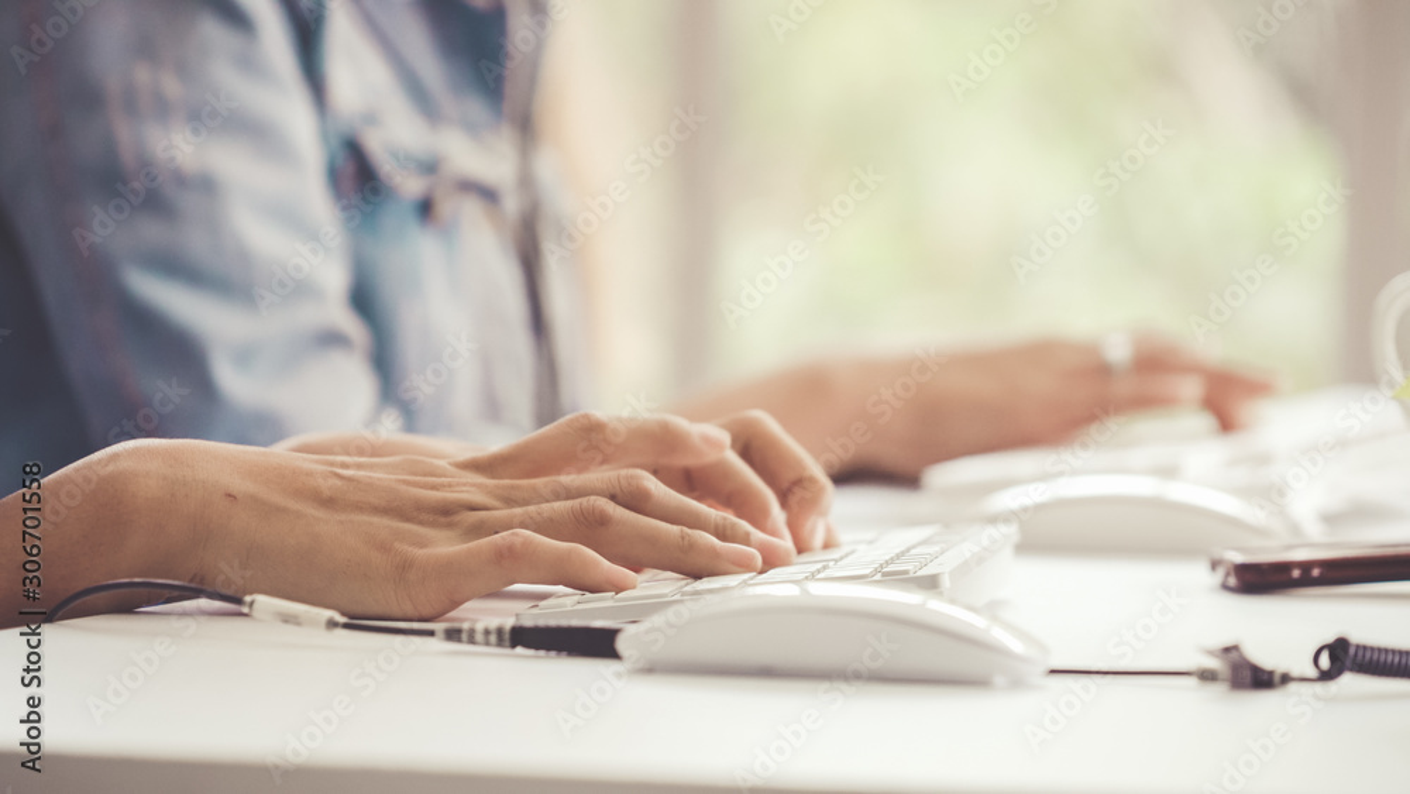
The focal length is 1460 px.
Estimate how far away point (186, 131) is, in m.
0.601
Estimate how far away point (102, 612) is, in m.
0.429
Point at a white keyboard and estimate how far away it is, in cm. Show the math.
Pixel: (852, 562)
Edges: (518, 617), (1013, 549)
Size in the image = sqrt((1013 - 518)^2 + (617 - 549)^2) = 500 px
Actual size ≈ 14.4 cm
Distance = focal length * actual size / size in the image = 1460 * 14.4 / 500 = 42.0 cm
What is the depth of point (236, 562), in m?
0.423
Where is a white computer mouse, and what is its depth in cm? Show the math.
Pixel: (832, 638)
Edges: (625, 629), (1044, 646)
Size in the image = sqrt((1044 - 625)^2 + (646 - 629)^2) = 419 px
Actual size ≈ 10.3 cm
Distance = focal length * actual size / size in the image = 1460 * 10.3 / 419 = 35.9 cm
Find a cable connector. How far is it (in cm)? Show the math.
Pixel: (291, 612)
Edges: (240, 602), (343, 622)
Size in the image = sqrt((343 - 240)^2 + (622 - 602)^2) = 105 px
Actual size ≈ 2.9 cm
Distance = focal length * actual size / size in the image = 1460 * 2.9 / 105 = 40.3 cm
